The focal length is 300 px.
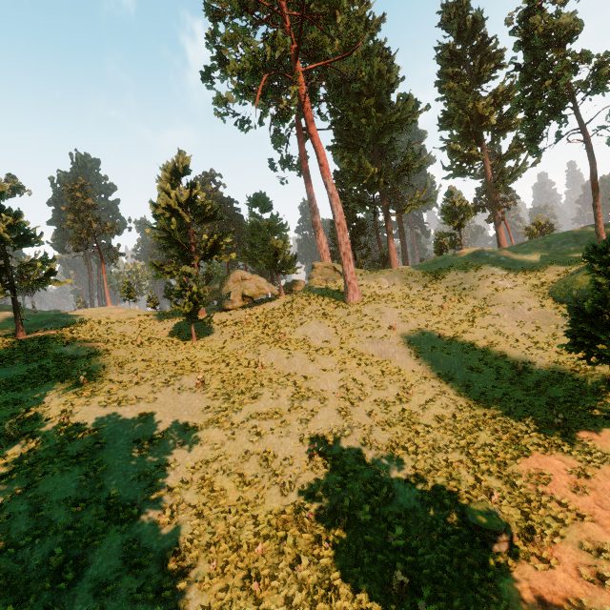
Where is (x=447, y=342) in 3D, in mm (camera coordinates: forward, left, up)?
(22578, -10548, -2787)

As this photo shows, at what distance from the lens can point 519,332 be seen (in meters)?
22.8

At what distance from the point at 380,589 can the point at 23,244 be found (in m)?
36.7

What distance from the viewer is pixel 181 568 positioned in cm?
955

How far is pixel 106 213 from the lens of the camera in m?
77.1

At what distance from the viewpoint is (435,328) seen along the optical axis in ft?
80.6

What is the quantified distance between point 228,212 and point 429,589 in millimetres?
66150

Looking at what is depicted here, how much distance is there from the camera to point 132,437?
46.1 feet

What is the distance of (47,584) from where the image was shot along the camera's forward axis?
8477 millimetres

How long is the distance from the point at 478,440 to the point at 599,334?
22.9 feet

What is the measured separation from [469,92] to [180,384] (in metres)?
53.2

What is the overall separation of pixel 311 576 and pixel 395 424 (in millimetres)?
8169

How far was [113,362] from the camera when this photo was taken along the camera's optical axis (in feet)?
64.1

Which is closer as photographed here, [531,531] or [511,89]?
[531,531]

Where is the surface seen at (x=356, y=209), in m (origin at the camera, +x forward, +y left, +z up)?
(55.94, -9.53, 17.57)

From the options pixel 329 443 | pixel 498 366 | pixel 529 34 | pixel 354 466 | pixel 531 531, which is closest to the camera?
pixel 531 531

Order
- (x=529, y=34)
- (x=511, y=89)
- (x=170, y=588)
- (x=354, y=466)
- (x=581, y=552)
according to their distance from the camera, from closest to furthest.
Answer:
(x=170, y=588)
(x=581, y=552)
(x=354, y=466)
(x=529, y=34)
(x=511, y=89)

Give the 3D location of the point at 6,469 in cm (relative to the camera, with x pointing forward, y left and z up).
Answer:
(1186, 1162, -639)

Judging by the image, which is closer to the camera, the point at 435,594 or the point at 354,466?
the point at 435,594

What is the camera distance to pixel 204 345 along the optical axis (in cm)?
2361

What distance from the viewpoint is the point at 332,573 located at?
9367 millimetres

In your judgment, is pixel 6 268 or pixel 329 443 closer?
pixel 329 443

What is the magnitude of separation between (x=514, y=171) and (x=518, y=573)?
50.0m
